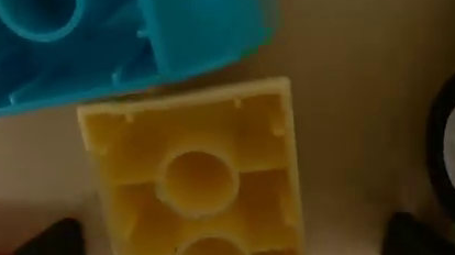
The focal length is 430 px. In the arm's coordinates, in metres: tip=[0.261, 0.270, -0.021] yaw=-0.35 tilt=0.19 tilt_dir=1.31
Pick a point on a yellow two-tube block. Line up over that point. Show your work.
Yellow two-tube block: pixel (201, 218)
Going straight down, the gripper lands at: (234, 240)
Offset right in the image ~ -0.005 m
Offset up in the image ~ 0.016 m
Image right, in the arm's axes = (cos(yaw), sin(yaw)) = (cos(-0.35), sin(-0.35)) = (0.939, -0.343)
Image up, in the arm's axes = (-sin(yaw), cos(yaw)) = (0.343, 0.939)
Move = offset right * image right + offset up * image up = -0.005 * (0.939, -0.343) + 0.016 * (0.343, 0.939) = (0.001, 0.017) m
Target = tip + move = (0.261, 0.270) + (0.001, 0.017) = (0.262, 0.287) m
Distance to move = sqrt(0.001**2 + 0.017**2) = 0.017 m
Lined up already (within 0.02 m)? 0.017 < 0.02, so yes
